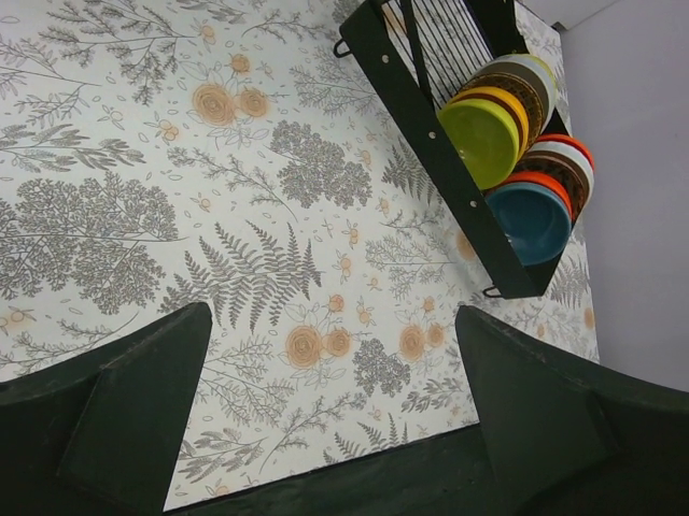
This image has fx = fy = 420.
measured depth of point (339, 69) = 0.48 m
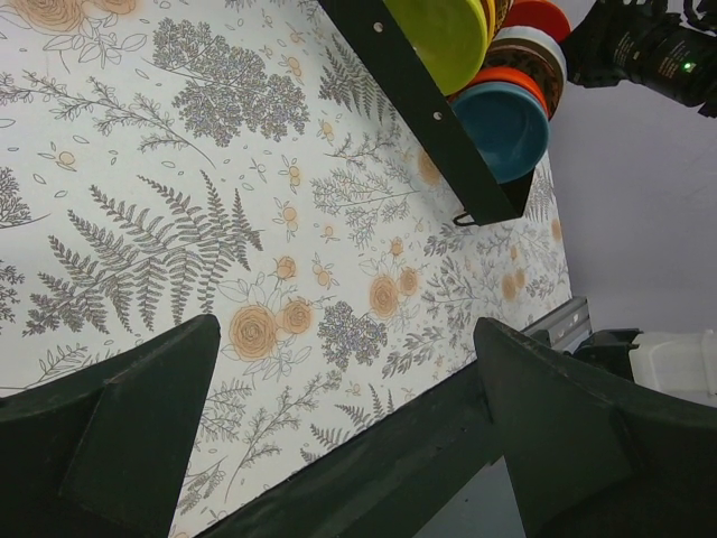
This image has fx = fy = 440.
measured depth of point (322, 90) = 0.39 m
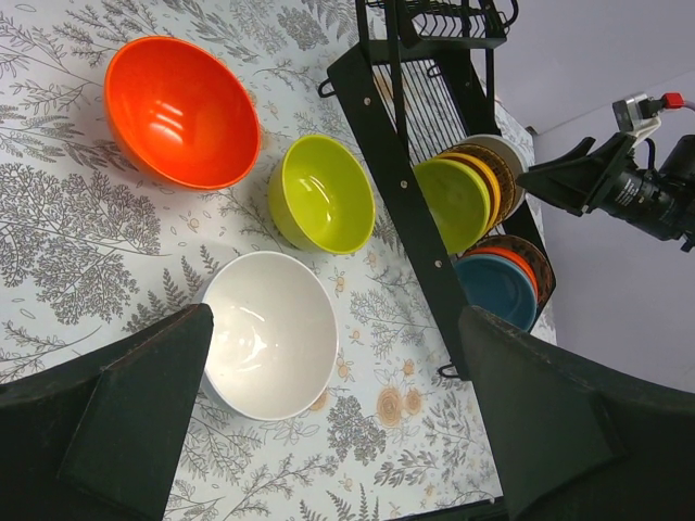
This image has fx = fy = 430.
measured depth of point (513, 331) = 0.11 m
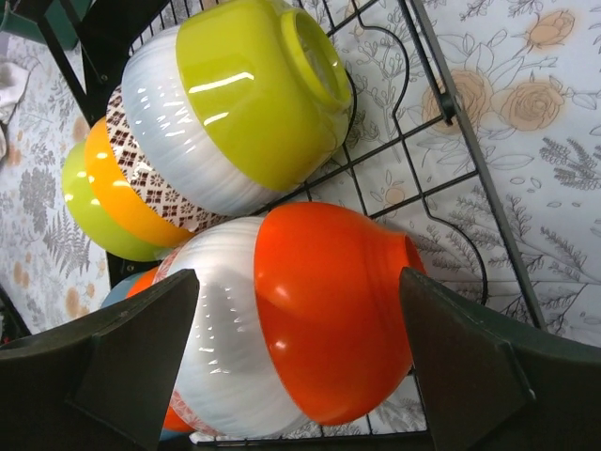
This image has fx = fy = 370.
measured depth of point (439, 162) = 0.22 m
